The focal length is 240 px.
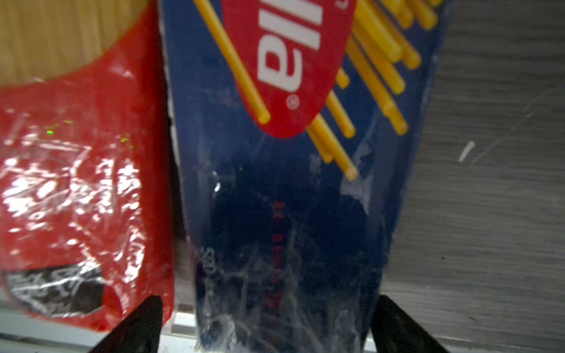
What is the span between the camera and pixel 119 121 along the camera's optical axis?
0.073m

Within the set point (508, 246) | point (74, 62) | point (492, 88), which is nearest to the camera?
point (74, 62)

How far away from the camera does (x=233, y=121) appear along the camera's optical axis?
2.47 inches

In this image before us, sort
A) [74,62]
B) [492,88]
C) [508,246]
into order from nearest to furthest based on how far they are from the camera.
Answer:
[74,62] → [492,88] → [508,246]

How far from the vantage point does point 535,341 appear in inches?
5.02

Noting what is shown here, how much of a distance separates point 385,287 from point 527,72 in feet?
0.325

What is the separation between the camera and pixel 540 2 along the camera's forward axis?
0.254ft

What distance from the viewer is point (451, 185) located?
0.331 ft

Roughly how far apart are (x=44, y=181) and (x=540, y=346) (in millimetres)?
234

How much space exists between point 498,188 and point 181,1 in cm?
12.8

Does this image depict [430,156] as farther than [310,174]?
Yes

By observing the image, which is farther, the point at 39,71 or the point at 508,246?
the point at 508,246

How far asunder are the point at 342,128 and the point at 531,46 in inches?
2.99

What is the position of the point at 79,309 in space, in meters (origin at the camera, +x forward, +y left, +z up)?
(0.096, 0.084, -0.052)

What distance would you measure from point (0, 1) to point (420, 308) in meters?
0.191

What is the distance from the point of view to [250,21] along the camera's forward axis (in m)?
0.055

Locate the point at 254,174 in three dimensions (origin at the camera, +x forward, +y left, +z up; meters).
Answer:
(0.068, 0.008, 0.001)

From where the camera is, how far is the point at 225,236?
0.076 metres

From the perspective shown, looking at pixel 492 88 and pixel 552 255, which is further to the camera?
pixel 552 255

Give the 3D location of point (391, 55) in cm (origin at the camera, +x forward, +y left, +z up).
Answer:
(5.7, -2.6, 2.7)

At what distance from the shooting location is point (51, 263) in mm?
89

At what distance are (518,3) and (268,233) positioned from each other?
10.5 cm

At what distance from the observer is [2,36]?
0.201 ft
